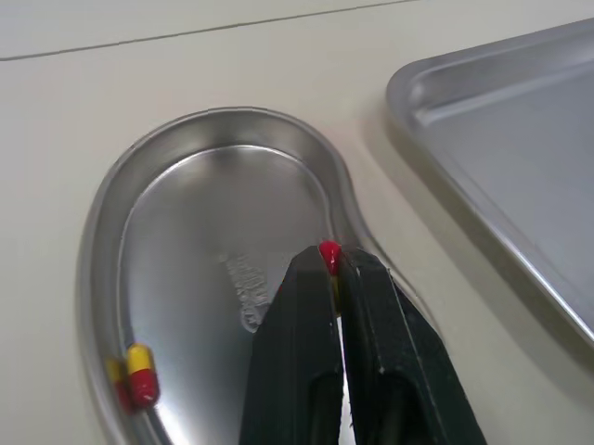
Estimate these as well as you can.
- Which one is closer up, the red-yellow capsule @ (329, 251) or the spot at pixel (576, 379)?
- The red-yellow capsule @ (329, 251).
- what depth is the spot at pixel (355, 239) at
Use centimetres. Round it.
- 15 centimetres.
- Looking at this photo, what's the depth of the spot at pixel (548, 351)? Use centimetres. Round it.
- 14 centimetres.
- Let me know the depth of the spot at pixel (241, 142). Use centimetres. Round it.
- 19 centimetres.
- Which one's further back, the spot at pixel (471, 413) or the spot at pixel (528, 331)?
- The spot at pixel (528, 331).
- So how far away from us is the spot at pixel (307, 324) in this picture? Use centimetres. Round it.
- 6 centimetres.
